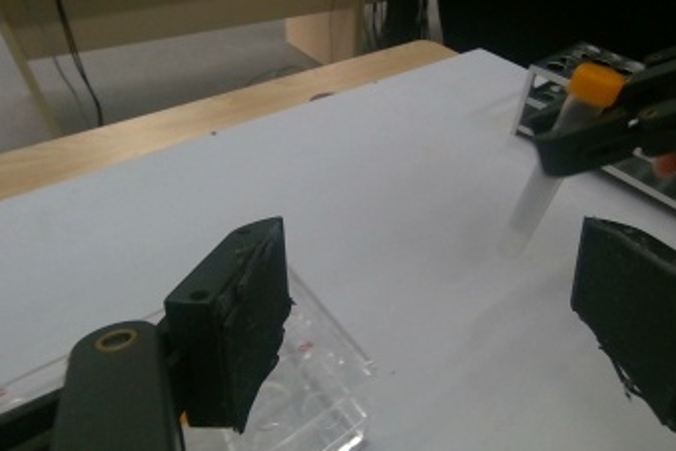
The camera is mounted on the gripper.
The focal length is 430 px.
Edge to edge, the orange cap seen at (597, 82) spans 2.2 cm.
